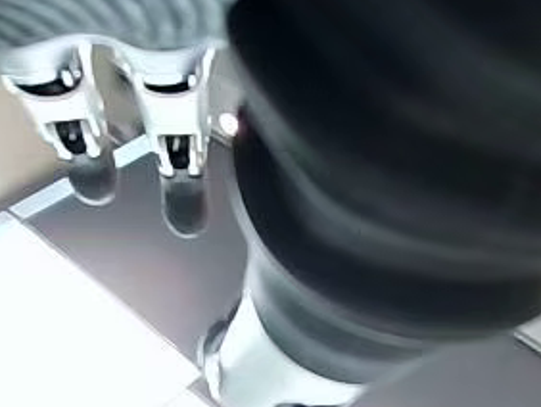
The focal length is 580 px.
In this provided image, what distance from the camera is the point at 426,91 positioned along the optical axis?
71 millimetres

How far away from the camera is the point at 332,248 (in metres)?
0.100

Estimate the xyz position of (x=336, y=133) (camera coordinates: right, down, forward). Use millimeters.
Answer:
(8, -9, 76)

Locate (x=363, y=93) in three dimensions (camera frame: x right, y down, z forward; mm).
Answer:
(11, -13, 73)

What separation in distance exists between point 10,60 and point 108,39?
1.6cm

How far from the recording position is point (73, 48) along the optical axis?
8.5 centimetres

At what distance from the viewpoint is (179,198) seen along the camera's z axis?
0.159 meters

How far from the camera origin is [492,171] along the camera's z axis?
7.7 cm

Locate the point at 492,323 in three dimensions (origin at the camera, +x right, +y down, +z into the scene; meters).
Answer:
(0.043, 0.023, 0.110)

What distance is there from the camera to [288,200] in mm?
100

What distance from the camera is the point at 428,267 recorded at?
9.8 centimetres

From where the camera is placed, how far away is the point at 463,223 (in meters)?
0.081

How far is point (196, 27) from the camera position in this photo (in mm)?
72

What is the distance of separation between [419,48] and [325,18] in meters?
0.018

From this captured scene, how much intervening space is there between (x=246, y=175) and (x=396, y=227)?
3.4 cm
